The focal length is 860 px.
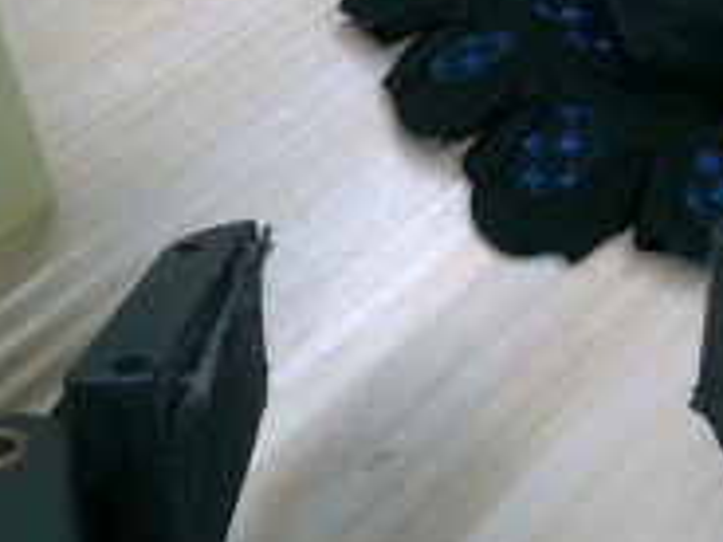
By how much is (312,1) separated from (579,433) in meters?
0.099

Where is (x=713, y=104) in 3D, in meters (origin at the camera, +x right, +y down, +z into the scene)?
(0.068, -0.032, 0.159)

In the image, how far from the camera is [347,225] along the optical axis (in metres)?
0.150

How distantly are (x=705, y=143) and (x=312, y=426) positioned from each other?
0.284 feet

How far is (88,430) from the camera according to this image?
70 mm

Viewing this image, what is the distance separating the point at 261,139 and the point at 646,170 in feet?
0.230

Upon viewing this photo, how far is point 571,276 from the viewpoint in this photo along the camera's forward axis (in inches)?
5.83

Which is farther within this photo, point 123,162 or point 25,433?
point 123,162

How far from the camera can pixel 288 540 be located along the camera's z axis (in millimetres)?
126

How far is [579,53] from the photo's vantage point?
6.41 inches

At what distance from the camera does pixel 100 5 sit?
16.7 centimetres

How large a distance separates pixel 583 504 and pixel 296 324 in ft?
0.174

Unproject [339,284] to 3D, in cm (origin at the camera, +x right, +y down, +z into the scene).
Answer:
(-0.3, 0.2, 14.4)

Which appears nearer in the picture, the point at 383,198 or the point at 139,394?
the point at 139,394

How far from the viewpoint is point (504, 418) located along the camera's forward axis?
0.446 feet

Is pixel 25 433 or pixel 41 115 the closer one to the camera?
pixel 25 433

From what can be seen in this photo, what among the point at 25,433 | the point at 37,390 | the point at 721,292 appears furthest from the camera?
the point at 37,390

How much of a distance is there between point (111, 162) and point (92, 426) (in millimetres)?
90

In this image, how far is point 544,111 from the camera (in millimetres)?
156

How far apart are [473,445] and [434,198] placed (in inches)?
1.77

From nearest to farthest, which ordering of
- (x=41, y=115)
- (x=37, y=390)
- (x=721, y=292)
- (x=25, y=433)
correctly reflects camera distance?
1. (x=25, y=433)
2. (x=721, y=292)
3. (x=37, y=390)
4. (x=41, y=115)

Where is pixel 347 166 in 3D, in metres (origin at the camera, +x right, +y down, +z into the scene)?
(-0.002, -0.019, 0.155)

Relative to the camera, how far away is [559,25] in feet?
0.542
